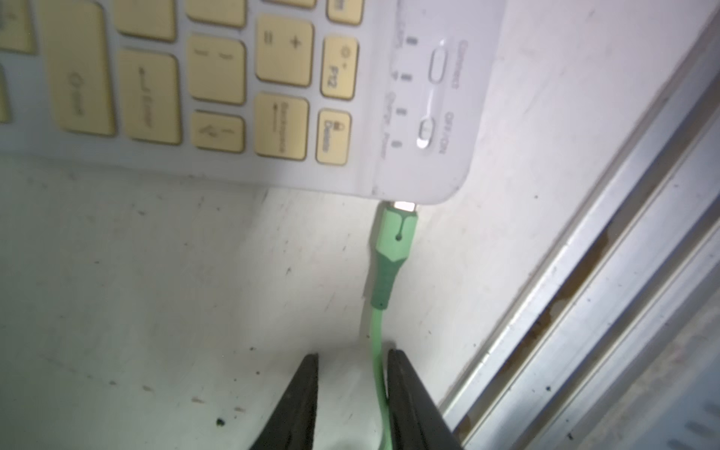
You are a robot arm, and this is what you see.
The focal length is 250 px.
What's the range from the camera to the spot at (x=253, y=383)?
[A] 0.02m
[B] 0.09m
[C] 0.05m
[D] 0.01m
[B] 0.09m
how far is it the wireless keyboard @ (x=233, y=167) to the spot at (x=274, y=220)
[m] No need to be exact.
0.02m
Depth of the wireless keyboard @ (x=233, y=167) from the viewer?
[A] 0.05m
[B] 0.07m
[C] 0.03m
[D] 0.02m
[B] 0.07m
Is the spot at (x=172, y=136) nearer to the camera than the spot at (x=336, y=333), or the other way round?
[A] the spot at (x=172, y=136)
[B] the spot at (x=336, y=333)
[A] the spot at (x=172, y=136)
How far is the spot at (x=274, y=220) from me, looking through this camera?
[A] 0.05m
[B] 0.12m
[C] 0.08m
[C] 0.08m
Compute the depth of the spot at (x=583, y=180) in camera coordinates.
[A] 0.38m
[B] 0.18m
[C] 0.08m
[C] 0.08m
